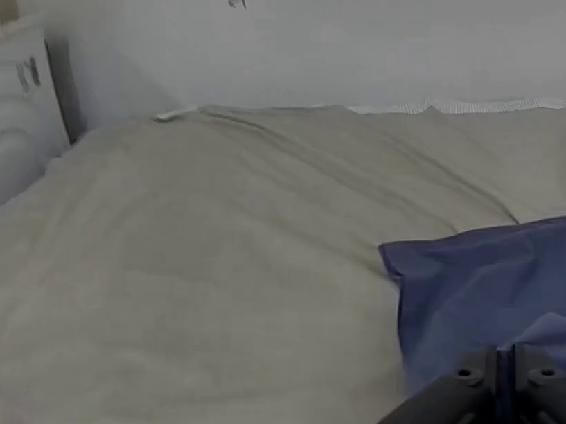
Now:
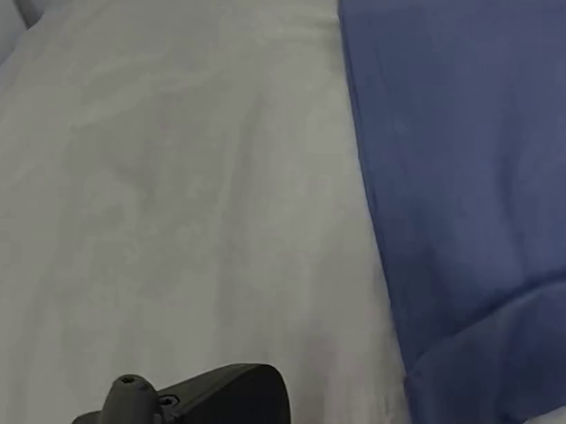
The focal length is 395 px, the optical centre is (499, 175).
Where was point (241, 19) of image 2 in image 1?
[267, 379]
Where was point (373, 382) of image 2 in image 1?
out of view
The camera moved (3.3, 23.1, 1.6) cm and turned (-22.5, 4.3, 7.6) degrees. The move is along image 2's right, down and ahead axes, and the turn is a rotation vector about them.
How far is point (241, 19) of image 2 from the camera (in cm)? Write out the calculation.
Same point in image 1: (267, 379)
Lens distortion: too large to triangulate
Estimated depth ≈ 29.7 cm
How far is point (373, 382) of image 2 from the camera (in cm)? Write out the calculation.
Same point in image 1: out of view, so can't triangulate
Estimated depth ≈ 14.5 cm
